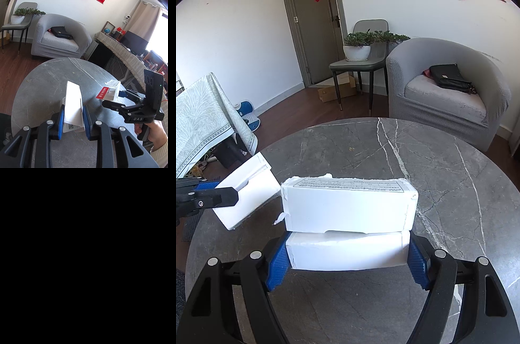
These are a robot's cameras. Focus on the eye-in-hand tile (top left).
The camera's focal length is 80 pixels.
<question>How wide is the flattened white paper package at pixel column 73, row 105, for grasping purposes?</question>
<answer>0.024 m</answer>
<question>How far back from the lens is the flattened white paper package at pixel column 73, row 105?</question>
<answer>0.110 m</answer>
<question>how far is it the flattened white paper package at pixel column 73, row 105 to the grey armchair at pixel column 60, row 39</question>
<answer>0.998 m</answer>
